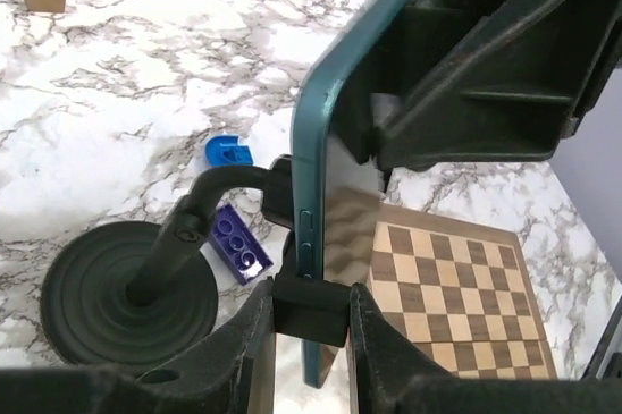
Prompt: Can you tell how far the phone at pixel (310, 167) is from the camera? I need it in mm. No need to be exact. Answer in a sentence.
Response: The depth is 118 mm.

